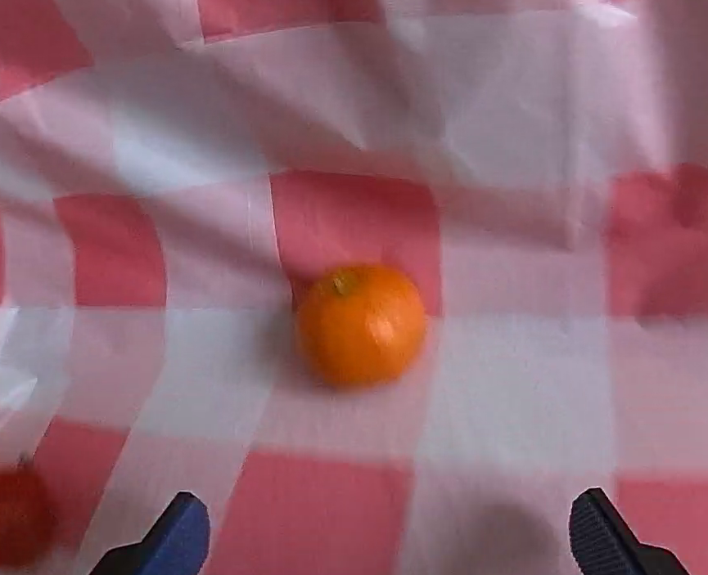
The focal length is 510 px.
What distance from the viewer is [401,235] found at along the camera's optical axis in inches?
6.74

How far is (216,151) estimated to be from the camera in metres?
0.17

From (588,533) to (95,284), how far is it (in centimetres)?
21.9

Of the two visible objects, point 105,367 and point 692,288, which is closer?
point 692,288

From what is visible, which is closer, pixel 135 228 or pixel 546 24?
pixel 546 24

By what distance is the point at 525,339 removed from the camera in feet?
0.52

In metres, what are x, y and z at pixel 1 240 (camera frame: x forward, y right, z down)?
(0.224, -0.191, -0.033)

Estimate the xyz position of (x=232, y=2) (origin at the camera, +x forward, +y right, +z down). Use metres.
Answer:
(0.122, -0.035, -0.081)

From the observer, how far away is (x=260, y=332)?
0.629 feet

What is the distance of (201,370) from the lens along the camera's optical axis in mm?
190

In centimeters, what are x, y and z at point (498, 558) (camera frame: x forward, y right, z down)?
(11.2, 3.7, 6.9)

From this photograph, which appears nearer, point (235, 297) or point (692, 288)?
point (692, 288)

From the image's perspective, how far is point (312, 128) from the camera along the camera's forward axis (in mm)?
146

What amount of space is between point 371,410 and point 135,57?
0.14 m

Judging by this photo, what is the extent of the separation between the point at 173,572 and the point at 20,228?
0.21 m

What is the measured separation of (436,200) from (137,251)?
12.8 centimetres

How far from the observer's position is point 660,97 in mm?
114

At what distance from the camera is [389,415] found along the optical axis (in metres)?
0.15

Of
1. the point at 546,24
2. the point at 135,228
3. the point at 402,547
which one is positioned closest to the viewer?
the point at 546,24

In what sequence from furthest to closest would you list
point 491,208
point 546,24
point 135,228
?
point 135,228
point 491,208
point 546,24

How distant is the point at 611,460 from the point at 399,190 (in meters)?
0.10

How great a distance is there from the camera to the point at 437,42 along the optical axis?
0.11m

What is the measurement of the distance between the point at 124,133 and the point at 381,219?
10.0 centimetres
